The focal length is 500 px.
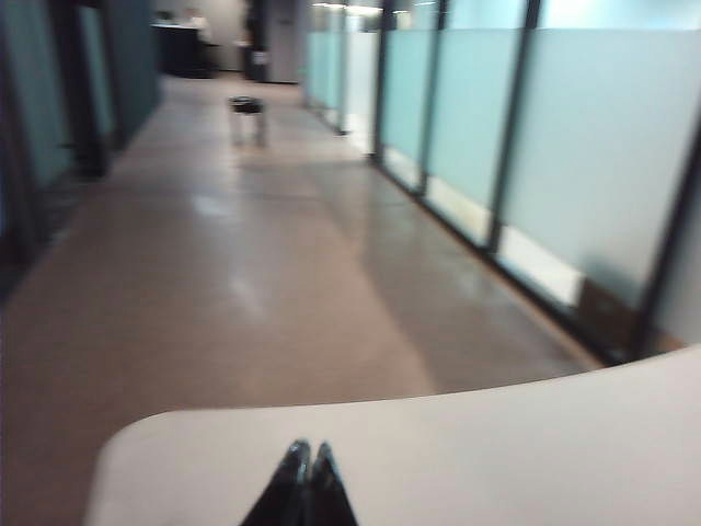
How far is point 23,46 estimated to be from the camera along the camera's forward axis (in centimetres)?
222.7

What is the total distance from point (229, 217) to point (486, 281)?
149.8 centimetres

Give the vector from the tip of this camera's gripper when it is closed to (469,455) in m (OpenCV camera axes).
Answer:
(0.100, 0.121, 0.320)

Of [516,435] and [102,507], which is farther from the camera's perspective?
[516,435]

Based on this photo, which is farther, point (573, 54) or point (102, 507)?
point (573, 54)

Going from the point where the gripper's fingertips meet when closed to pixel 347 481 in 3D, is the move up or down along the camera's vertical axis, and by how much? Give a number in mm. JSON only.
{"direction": "down", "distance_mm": 128}

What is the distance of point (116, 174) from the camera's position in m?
3.472

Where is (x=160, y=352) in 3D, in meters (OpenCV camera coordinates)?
(-0.673, 0.297, 1.686)

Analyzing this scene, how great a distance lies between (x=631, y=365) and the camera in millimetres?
560

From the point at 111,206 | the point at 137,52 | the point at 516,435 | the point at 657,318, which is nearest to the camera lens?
the point at 516,435

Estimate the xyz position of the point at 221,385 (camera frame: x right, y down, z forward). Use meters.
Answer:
(-0.430, 0.377, 1.553)

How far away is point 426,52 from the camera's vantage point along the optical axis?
10.088 ft

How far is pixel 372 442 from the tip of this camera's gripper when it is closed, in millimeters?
344

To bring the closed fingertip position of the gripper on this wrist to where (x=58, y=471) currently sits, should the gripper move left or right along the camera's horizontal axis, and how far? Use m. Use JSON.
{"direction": "left", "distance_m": 0.724}

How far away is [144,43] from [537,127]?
4.039 m

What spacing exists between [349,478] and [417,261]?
7.094 feet

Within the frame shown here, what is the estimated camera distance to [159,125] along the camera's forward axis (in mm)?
5112

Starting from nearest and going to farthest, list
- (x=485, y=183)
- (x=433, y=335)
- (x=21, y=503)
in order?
(x=21, y=503), (x=433, y=335), (x=485, y=183)

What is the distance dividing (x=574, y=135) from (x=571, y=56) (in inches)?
11.68

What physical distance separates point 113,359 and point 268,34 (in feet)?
18.256

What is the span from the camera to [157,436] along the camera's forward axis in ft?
1.331

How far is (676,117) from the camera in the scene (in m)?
1.498

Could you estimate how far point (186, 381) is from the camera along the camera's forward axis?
1558 millimetres

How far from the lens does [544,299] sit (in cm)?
210.4

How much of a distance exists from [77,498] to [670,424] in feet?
4.030

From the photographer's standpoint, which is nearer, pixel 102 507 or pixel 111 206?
pixel 102 507

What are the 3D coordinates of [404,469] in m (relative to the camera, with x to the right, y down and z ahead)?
(0.036, 0.163, 0.396)
